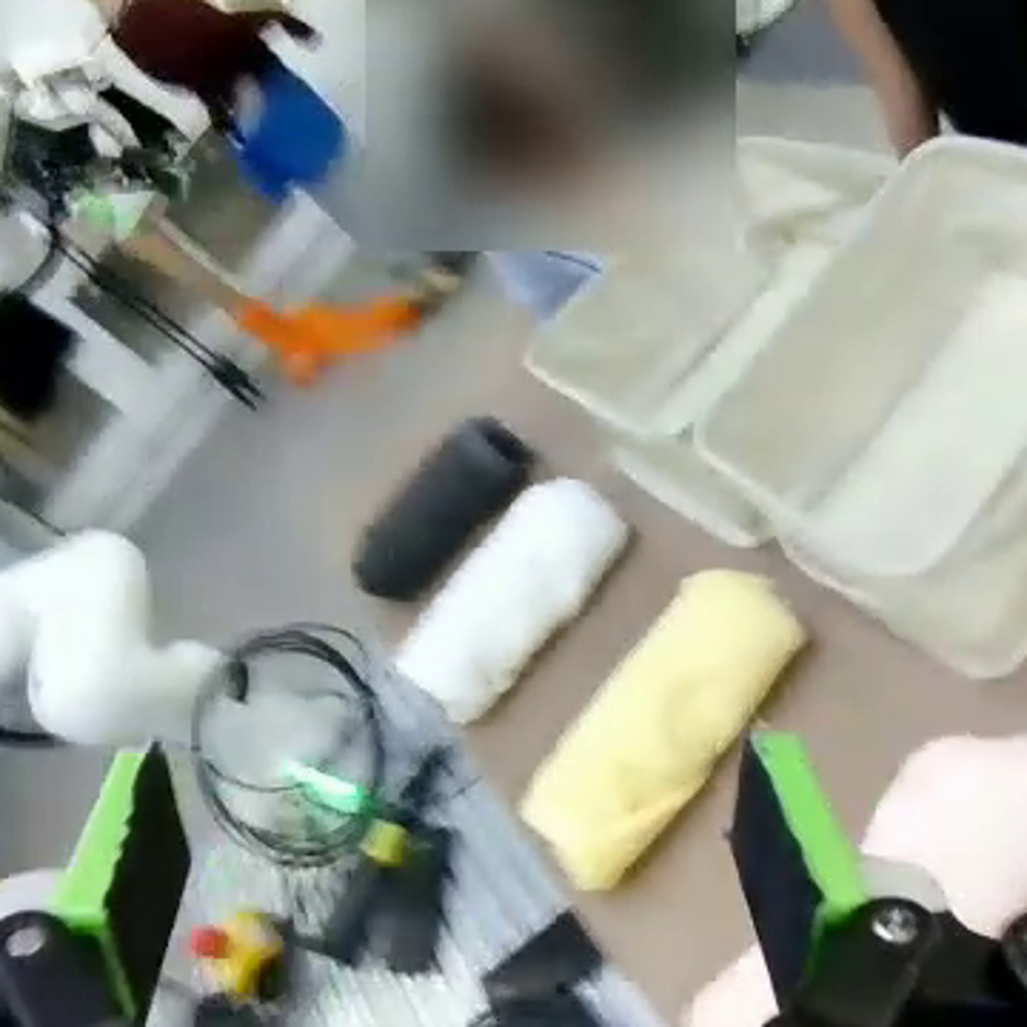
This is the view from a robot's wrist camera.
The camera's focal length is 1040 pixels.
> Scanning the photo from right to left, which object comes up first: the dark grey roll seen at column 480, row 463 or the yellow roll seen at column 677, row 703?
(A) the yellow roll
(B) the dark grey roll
A
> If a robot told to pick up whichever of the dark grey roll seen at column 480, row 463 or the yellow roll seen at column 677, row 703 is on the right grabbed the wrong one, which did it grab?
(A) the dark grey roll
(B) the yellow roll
A
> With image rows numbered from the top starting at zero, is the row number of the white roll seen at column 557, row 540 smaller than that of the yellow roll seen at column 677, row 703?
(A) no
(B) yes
B
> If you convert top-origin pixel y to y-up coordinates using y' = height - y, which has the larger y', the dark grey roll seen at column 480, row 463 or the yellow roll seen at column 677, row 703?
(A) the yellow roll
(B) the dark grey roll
B
